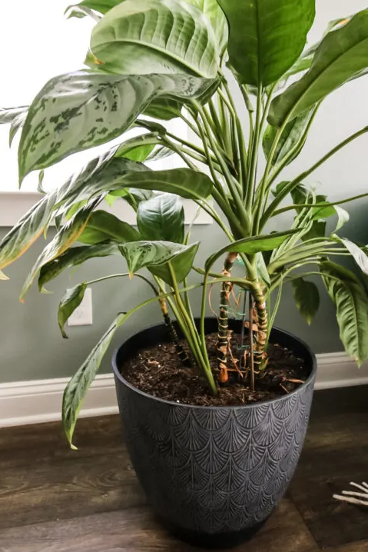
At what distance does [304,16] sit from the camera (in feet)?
1.82

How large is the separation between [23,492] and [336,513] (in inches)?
26.4

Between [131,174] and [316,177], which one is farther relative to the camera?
[316,177]

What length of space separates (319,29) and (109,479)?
1.27 meters

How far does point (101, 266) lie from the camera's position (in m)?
1.35

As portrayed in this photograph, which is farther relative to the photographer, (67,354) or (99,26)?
(67,354)

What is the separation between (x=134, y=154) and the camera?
0.89 meters

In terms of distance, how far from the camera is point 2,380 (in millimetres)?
1358

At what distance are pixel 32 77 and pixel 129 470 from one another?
1.06 metres

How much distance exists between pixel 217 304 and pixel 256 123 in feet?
2.43

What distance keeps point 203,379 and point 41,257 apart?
392mm

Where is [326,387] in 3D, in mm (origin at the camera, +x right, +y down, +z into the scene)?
(454, 352, 1558)

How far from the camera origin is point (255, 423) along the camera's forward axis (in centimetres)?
79

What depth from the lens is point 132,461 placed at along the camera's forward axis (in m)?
0.92

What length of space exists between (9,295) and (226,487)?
0.79 metres

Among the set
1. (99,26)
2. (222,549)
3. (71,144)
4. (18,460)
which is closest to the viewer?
(71,144)

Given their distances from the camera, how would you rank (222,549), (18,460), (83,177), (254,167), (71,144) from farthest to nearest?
(18,460) → (222,549) → (254,167) → (83,177) → (71,144)

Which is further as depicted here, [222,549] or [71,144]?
[222,549]

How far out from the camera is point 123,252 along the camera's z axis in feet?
2.09

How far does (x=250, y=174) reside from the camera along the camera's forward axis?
0.77m

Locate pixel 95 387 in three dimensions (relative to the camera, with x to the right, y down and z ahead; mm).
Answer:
(-250, 313, 1415)

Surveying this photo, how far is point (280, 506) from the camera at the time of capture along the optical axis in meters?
1.05

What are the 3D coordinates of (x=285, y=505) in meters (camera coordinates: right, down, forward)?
(0.21, 0.48, 1.05)
